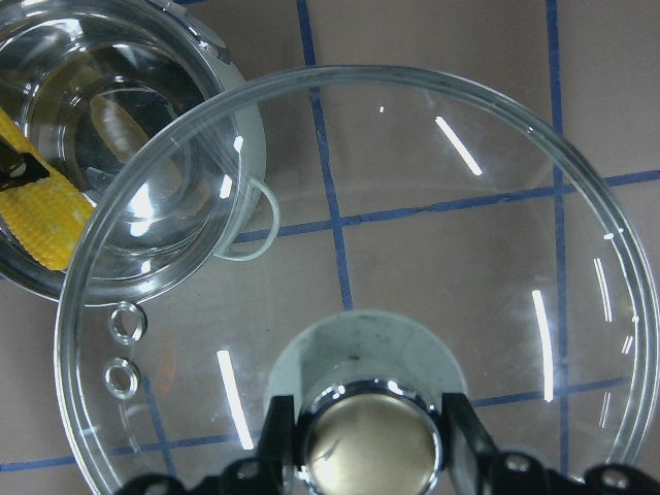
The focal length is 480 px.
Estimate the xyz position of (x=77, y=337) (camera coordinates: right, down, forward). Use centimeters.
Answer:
(-10.8, 3.9, 19.9)

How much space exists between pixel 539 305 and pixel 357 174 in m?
0.251

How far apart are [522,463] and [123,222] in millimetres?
171

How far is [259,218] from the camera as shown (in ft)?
1.650

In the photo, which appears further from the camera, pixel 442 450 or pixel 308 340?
pixel 308 340

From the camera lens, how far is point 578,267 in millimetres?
517

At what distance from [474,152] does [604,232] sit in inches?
12.03

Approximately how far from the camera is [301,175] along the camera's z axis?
49.6 cm

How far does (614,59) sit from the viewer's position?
0.469m

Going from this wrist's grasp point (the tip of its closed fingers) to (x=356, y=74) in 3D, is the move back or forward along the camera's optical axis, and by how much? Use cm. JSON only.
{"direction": "forward", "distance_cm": 2.7}

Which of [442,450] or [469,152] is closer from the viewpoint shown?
[442,450]

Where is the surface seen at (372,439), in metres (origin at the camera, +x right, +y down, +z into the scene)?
(0.011, 0.056, 0.137)

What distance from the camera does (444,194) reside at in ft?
1.642

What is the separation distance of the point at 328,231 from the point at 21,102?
304 millimetres

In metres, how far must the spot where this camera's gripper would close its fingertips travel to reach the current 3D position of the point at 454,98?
0.127

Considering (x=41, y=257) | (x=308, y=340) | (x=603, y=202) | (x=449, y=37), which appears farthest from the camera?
(x=449, y=37)

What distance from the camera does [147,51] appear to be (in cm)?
41.0

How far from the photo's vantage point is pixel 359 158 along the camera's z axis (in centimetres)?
49.1

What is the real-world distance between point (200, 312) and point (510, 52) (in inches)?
16.56

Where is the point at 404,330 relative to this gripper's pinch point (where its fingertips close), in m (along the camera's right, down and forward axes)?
(0.012, -0.031, 0.002)

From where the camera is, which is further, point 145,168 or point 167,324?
point 167,324

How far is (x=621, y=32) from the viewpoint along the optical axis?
0.463 m

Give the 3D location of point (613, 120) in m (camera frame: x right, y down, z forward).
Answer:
(0.282, -0.126, 0.483)

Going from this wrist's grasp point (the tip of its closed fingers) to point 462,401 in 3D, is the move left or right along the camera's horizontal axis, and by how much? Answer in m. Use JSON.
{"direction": "right", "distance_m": 0.028}

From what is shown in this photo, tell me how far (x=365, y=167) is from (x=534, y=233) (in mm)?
196

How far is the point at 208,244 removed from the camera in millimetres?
388

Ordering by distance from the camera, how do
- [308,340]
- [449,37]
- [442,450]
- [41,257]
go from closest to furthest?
[442,450]
[308,340]
[41,257]
[449,37]
